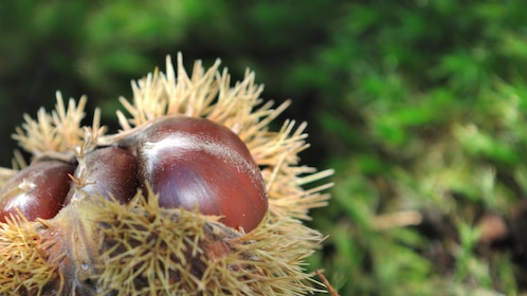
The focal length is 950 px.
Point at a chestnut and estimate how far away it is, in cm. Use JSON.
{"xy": [200, 169], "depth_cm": 18.0}
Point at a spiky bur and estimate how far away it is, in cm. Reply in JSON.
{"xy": [137, 246], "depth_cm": 17.3}
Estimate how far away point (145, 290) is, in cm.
17.1
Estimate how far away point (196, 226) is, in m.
0.172
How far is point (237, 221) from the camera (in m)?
0.181
